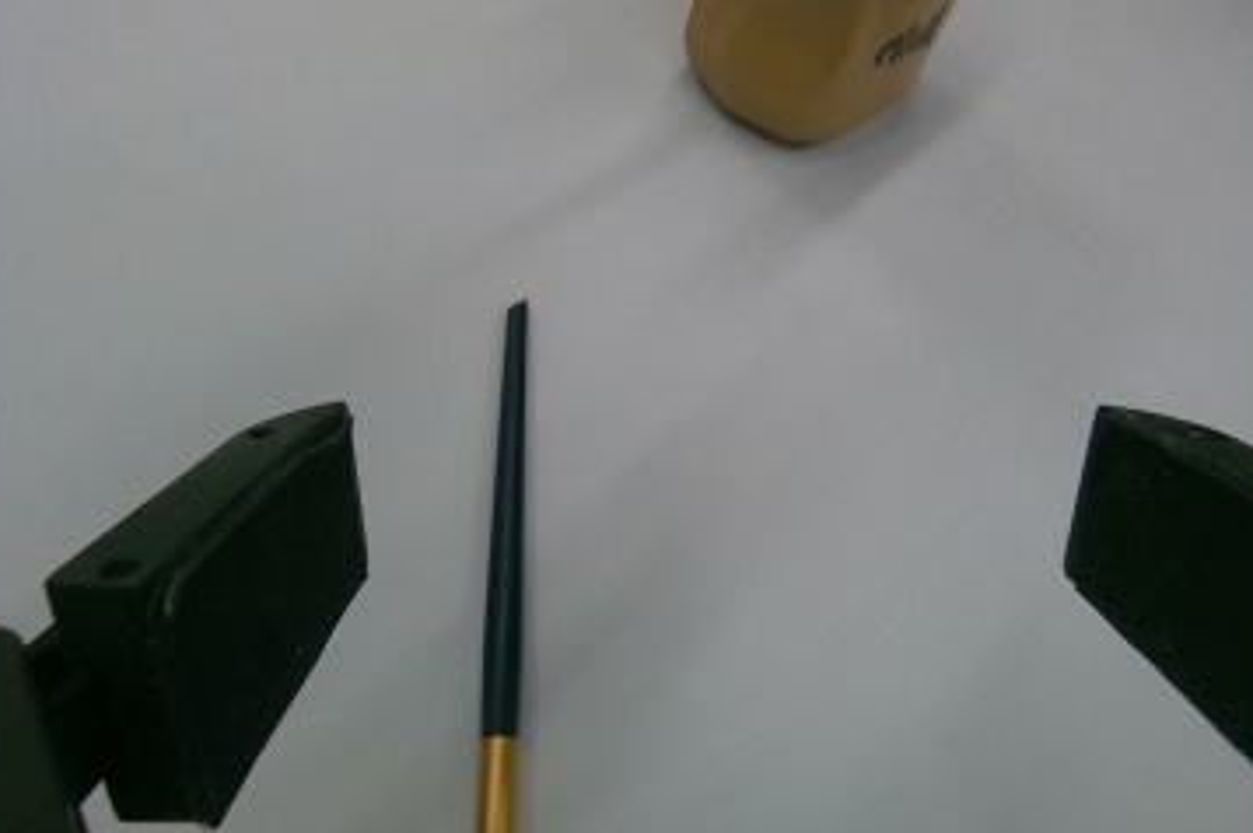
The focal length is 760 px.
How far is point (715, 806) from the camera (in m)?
0.152
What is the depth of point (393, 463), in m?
0.180
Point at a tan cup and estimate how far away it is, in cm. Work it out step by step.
Location: (803, 61)
Opposite edges: (694, 71), (918, 71)
Size in the image = 918 - 694 = 224 px
Actual size ≈ 6.9 cm
Depth = focal length · actual size / size in the image = 760 · 6.9 / 224 = 23.4 cm
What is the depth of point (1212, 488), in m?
0.076
